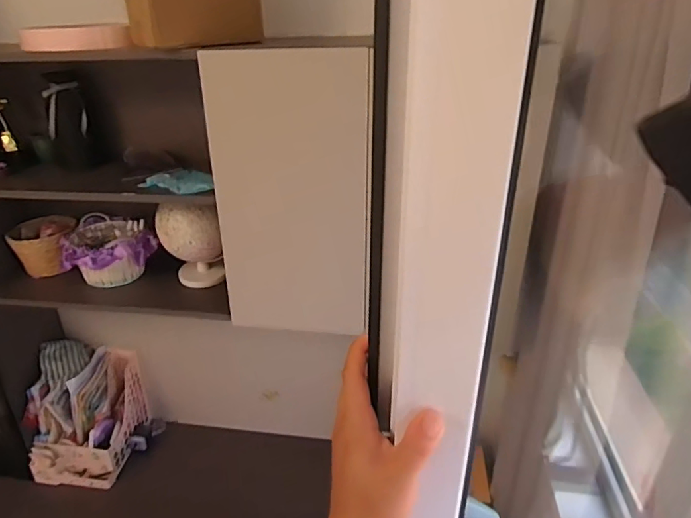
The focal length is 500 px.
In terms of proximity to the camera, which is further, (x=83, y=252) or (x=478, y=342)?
(x=83, y=252)

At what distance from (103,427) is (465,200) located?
1599 millimetres

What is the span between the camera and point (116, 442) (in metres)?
1.543

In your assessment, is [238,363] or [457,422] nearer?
[457,422]

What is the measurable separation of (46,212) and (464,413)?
1.480 metres

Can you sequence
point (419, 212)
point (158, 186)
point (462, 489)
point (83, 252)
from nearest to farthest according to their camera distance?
point (419, 212)
point (462, 489)
point (158, 186)
point (83, 252)

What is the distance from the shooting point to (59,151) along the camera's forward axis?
3.797 feet

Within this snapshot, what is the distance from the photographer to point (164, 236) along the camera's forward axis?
1172 mm

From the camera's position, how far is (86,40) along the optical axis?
3.118 ft

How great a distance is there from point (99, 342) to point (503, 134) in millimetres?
1689

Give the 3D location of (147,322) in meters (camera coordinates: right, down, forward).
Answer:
(-0.649, 0.210, 1.592)

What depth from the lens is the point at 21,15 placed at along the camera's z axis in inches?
47.75

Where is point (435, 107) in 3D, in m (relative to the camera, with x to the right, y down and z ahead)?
(0.044, -0.074, 0.245)

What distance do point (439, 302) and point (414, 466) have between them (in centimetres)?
11.6

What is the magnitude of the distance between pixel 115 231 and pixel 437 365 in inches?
45.92

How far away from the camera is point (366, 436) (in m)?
0.354

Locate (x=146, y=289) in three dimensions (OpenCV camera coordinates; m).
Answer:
(-0.583, 0.091, 1.427)

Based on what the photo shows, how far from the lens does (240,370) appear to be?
196.3 cm

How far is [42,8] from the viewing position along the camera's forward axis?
1.238 meters

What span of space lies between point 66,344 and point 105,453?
14.37 inches

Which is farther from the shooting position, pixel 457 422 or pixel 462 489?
pixel 462 489

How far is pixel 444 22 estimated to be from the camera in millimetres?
226

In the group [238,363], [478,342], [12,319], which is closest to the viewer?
[478,342]
